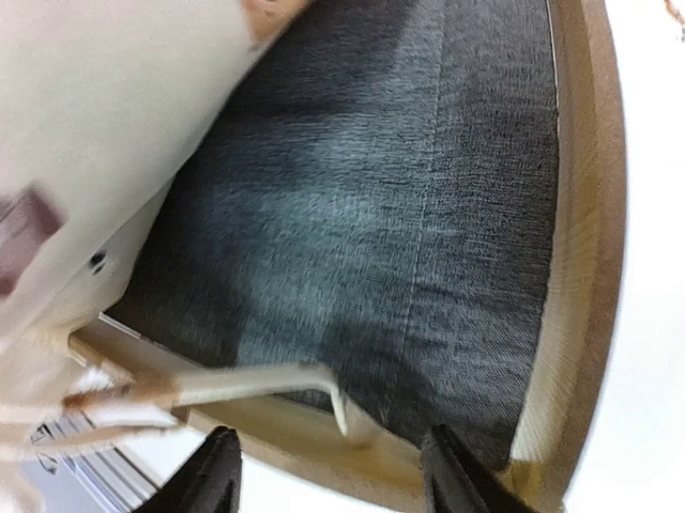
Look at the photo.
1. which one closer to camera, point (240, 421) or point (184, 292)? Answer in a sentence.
Looking at point (240, 421) and point (184, 292), what sits nearer the lens is point (240, 421).
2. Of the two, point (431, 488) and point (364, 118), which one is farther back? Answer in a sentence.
Given point (431, 488) and point (364, 118), the farther one from the lens is point (364, 118).
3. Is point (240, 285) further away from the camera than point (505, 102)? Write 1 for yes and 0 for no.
1
